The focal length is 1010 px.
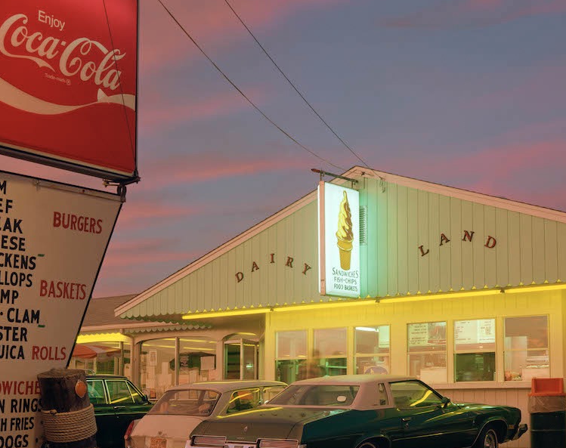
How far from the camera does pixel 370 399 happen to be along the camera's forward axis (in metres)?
14.9

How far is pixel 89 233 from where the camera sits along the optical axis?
712 centimetres

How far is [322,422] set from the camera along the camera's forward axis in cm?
1390

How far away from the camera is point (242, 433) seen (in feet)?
47.2

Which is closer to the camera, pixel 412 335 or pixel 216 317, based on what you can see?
pixel 412 335

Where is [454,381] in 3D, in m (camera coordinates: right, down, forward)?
(3.49, 3.21, 20.52)

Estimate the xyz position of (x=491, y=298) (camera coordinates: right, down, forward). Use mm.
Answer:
(4168, 1484, 20044)

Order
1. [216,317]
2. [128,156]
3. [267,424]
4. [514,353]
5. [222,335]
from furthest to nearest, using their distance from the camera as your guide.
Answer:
1. [222,335]
2. [216,317]
3. [514,353]
4. [267,424]
5. [128,156]

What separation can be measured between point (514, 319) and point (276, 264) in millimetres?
5611

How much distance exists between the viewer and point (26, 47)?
6.85 metres

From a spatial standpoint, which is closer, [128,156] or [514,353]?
[128,156]

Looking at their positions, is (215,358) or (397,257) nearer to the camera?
(397,257)

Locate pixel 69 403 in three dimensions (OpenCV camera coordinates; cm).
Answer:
(-135, 113, 657)

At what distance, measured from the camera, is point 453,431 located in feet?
51.5

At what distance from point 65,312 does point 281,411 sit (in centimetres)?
853

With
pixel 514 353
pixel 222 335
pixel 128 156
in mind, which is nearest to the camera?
pixel 128 156

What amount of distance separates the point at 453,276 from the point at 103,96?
13237mm

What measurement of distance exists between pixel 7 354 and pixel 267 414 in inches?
344

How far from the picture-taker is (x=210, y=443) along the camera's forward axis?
579 inches

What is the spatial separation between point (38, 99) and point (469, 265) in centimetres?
1369

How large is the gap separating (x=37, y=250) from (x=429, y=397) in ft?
33.3

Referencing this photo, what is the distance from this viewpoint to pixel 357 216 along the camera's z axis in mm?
21344

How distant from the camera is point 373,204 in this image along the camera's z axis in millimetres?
21291
